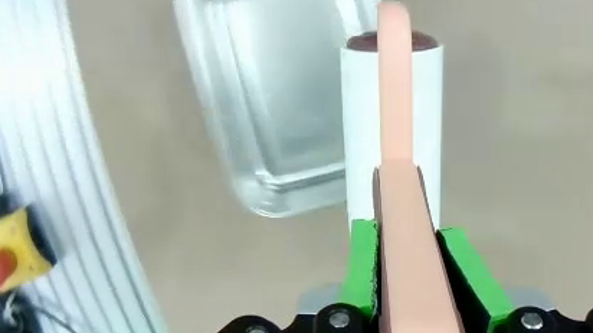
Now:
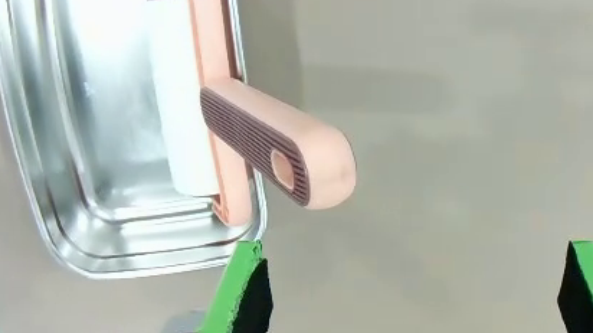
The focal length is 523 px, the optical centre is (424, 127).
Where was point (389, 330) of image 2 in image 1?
[502, 264]
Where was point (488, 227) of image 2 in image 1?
[568, 165]
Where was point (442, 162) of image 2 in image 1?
[526, 114]
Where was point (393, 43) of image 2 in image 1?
[478, 29]
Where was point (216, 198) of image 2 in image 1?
hidden
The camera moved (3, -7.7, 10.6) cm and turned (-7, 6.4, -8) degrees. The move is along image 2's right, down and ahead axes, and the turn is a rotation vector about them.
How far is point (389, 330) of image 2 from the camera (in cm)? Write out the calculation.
Same point in image 1: (502, 264)
Lens distortion: too large to triangulate
Depth ≈ 35.9 cm
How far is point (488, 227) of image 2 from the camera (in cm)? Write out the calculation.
Same point in image 1: (568, 165)
Lens distortion: small
Corrected for the turn = (568, 165) rotated by (7, -6.4, 8) degrees = (504, 116)
Shift in y = 116 - 227 = -111 px
Pixels from centre = 116 - 127 = -11 px
Depth = (focal length × move down - pixels from centre × move ahead) / shift = (523 × (-7.7) - (-11) × 10.6) / (-111) = (-4027.1 - (-116.6)) / (-111) = -3910.5 / (-111) = 35.2 cm
